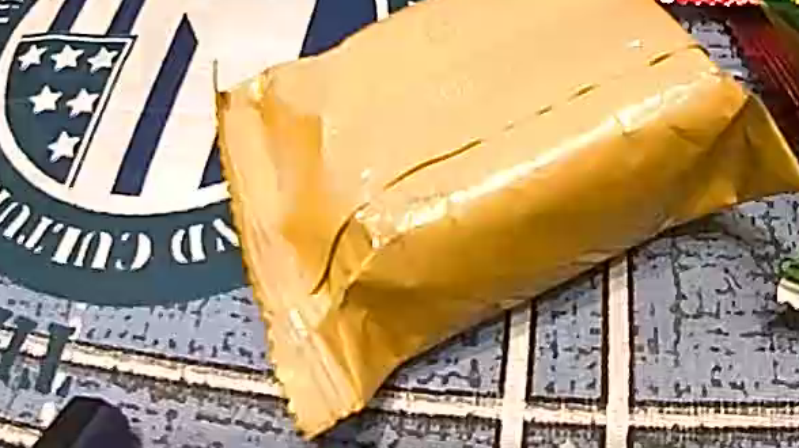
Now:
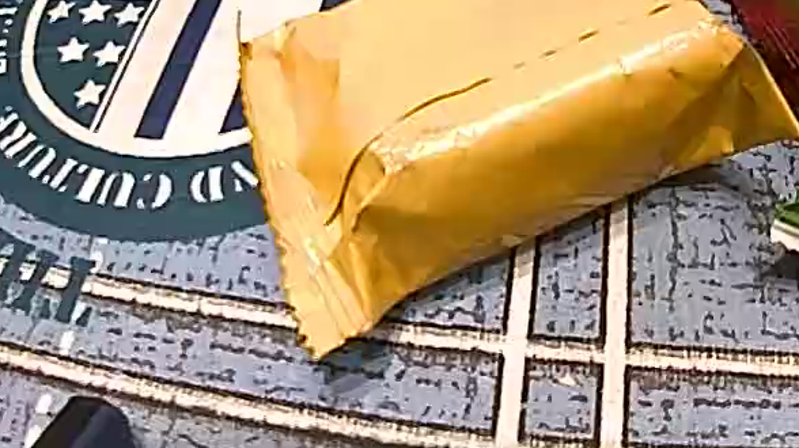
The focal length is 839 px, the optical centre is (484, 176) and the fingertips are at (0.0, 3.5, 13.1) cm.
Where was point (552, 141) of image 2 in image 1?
[549, 206]
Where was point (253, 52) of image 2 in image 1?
[231, 102]
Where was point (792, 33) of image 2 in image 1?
[795, 68]
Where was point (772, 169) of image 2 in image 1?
[775, 216]
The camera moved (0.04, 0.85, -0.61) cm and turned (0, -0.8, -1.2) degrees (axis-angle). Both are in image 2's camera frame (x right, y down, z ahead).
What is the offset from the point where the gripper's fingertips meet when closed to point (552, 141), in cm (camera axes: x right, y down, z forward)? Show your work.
Match in image 1: (549, 206)
Lens distortion: small
With the camera's turn undone = (549, 206) rotated by (0, 0.8, 1.2) degrees = (560, 208)
Shift in y = 208 - 141 = 67 px
Pixels from centre = 208 - 176 = 32 px
Depth = (focal length × move down - pixels from centre × move ahead) / shift = (839 × 0.85 - 32 × (-0.61)) / 67 = (713.15 - (-19.52)) / 67 = 732.67 / 67 = 10.9 cm
Right of the camera = (x - centre x) × depth / focal length = (552 - 484) × 10.9 / 839 = 0.9 cm
Down from the camera = (y - centre y) × depth / focal length = (141 - 176) × 10.9 / 839 = -0.5 cm
From the fingertips = (right, down, depth) - fingertips = (0.9, -0.5, 10.9) - (0.0, 3.5, 13.1) = (0.9, -4.0, -2.2) cm
If I closed now, would that point be between the fingertips? no
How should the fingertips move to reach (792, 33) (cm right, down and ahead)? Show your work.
Match in image 1: (795, 68)
Lens distortion: noticeable, but triangulation still works here
With the camera's turn undone = (795, 68) rotated by (0, 0.8, 1.2) degrees = (811, 74)
Shift in y = 74 - 33 = 41 px
Pixels from centre = 74 - 176 = -102 px
Depth = (focal length × move down - pixels from centre × move ahead) / shift = (839 × 0.85 - (-102) × (-0.61)) / 41 = (713.15 - 62.22) / 41 = 650.93 / 41 = 15.9 cm
Right of the camera ≈ 6.2 cm
Down from the camera ≈ -2.9 cm
From the fingertips = (right, down, depth) - fingertips = (6.2, -2.9, 15.9) - (0.0, 3.5, 13.1) = (6.2, -6.4, 2.8) cm
If I closed now, would that point be between the fingertips? no
